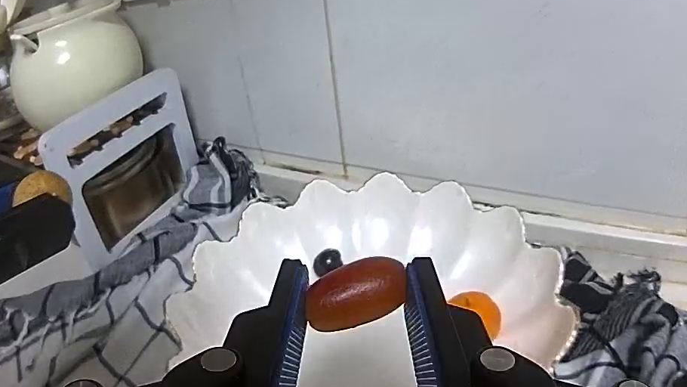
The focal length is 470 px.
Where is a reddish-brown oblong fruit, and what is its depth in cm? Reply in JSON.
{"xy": [368, 289], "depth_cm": 11.3}
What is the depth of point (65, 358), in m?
0.319
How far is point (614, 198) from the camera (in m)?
0.358
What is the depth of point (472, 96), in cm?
37.8
